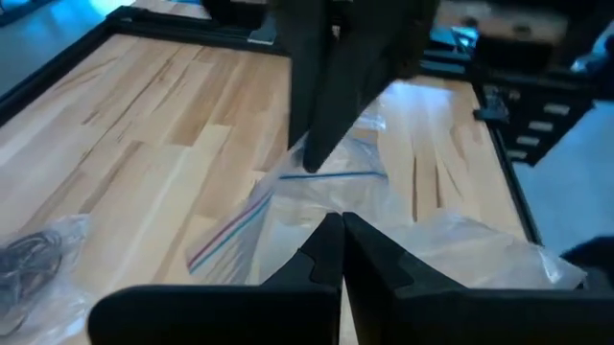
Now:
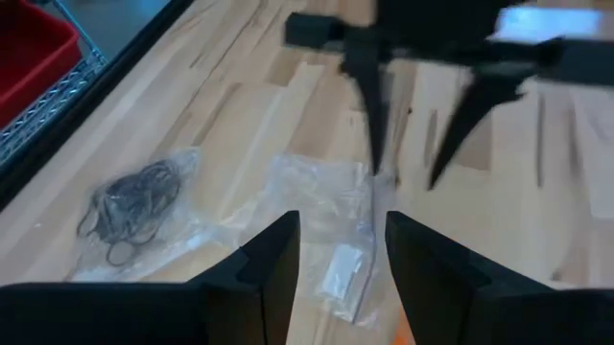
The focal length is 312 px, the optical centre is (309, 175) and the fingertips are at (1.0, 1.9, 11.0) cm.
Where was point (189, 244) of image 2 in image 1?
[68, 331]
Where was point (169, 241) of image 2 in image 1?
[41, 330]
